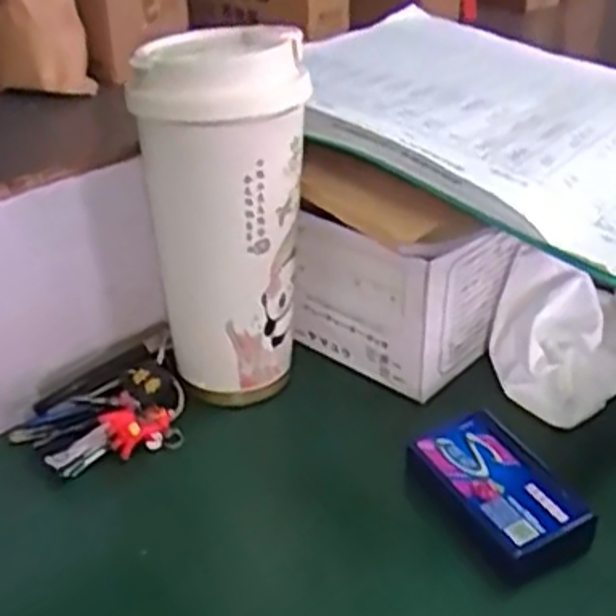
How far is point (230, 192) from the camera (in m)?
0.43
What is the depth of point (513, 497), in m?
0.43
